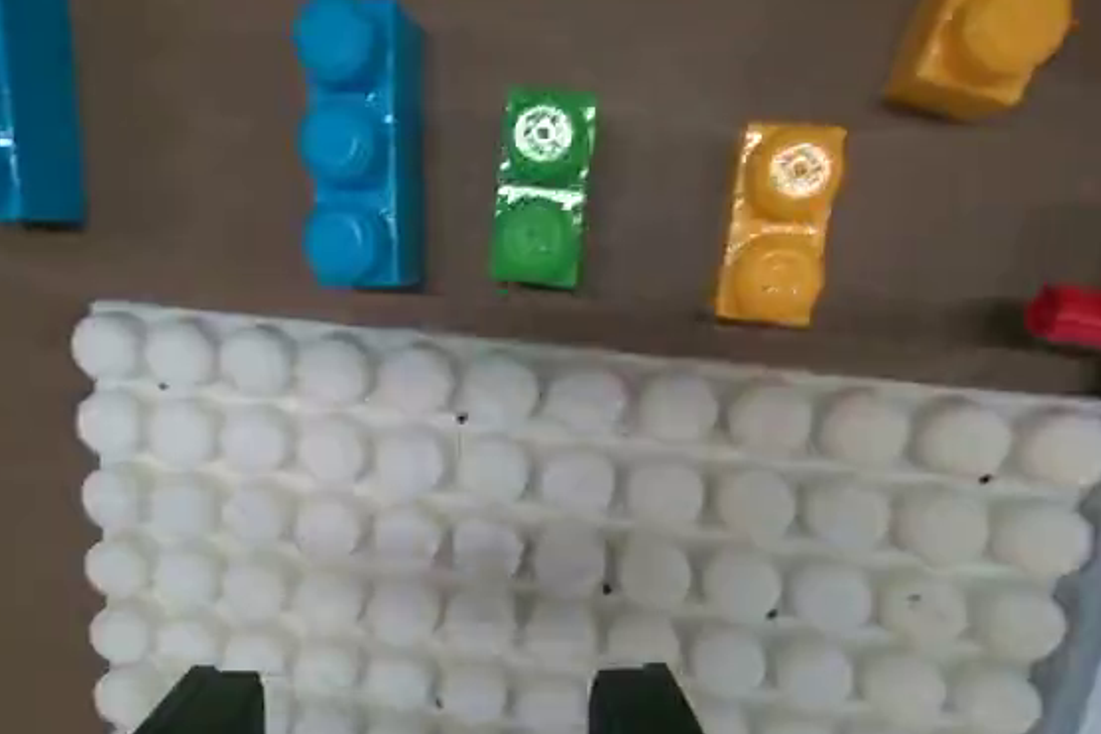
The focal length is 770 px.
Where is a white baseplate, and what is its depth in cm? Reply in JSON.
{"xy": [834, 554], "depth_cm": 27.5}
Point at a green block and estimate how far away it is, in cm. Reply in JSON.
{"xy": [540, 189], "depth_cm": 24.7}
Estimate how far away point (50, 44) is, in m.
0.300
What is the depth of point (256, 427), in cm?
29.7
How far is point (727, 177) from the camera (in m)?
0.280
